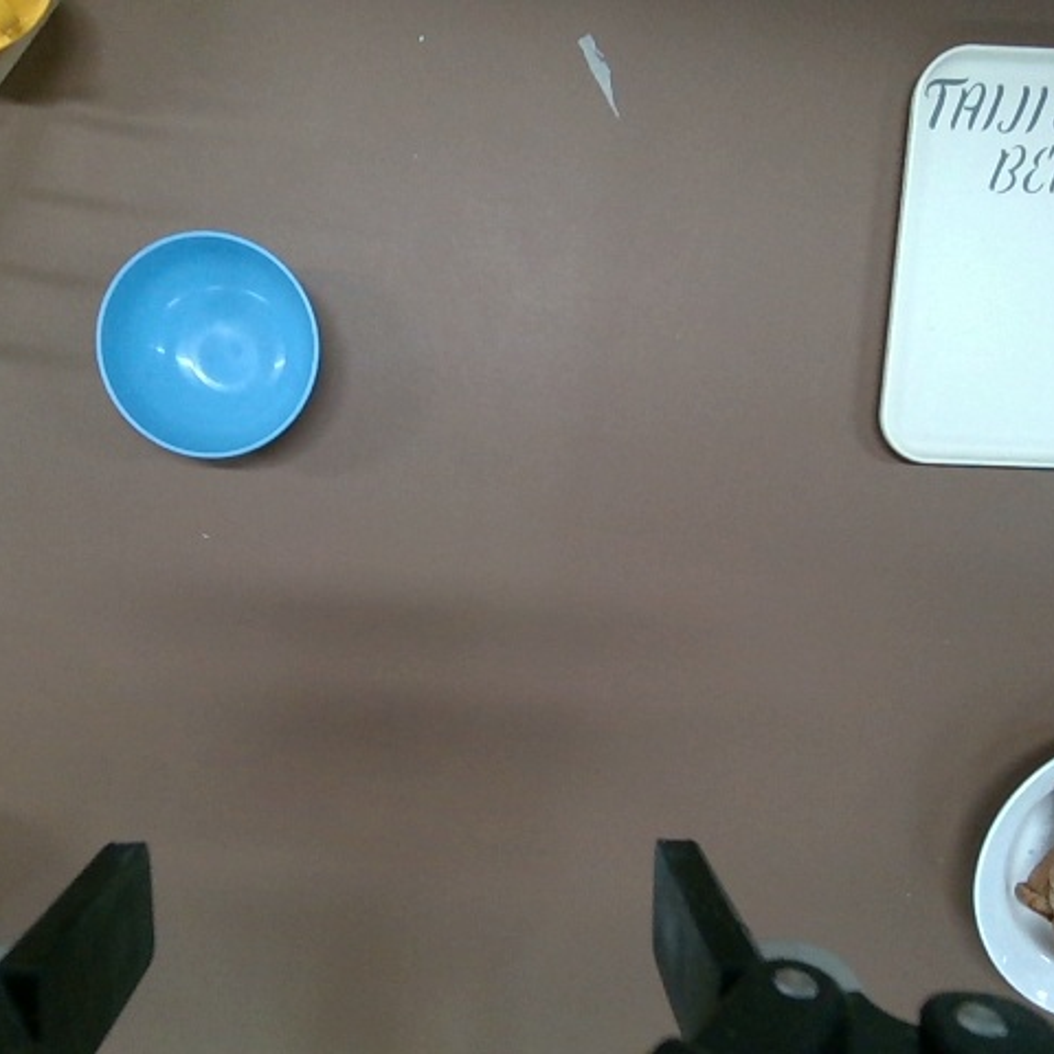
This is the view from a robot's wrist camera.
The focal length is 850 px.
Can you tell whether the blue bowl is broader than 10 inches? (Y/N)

N

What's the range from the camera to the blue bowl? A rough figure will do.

21 inches

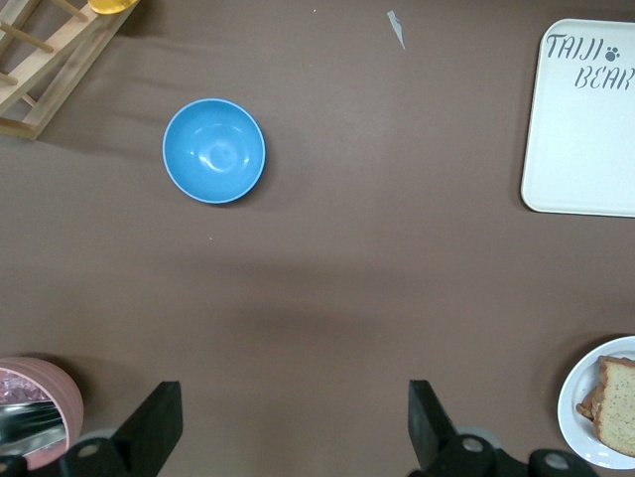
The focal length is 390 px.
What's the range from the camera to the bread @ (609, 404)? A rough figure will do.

22 inches

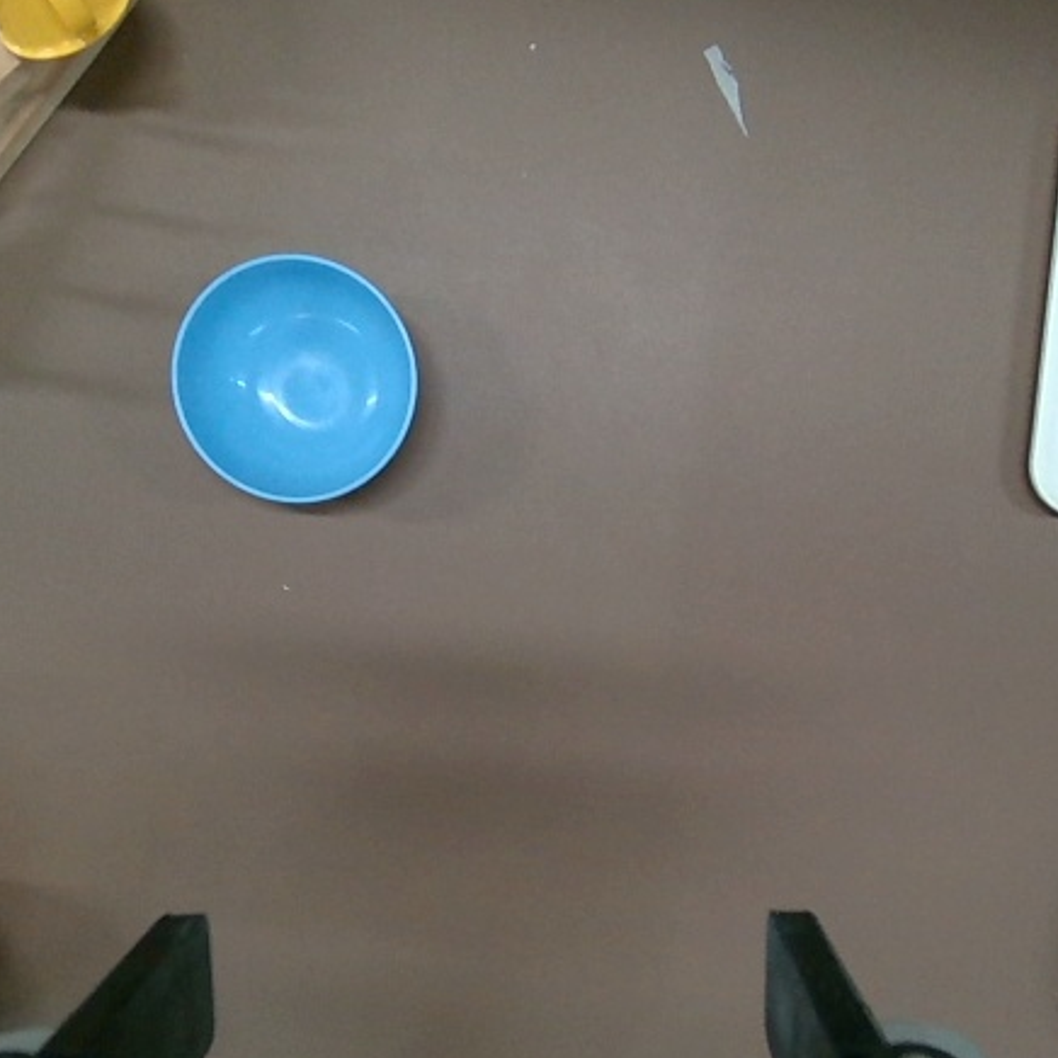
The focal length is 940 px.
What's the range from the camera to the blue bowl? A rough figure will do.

22 inches

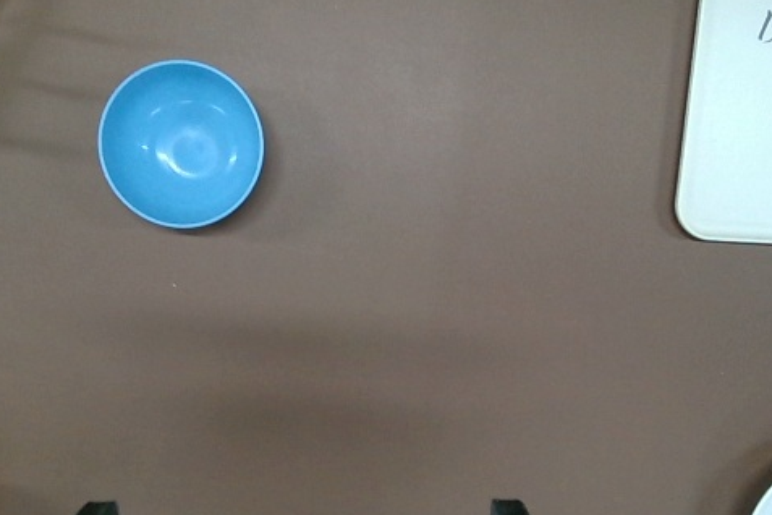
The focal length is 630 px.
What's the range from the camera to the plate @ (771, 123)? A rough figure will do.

22 inches

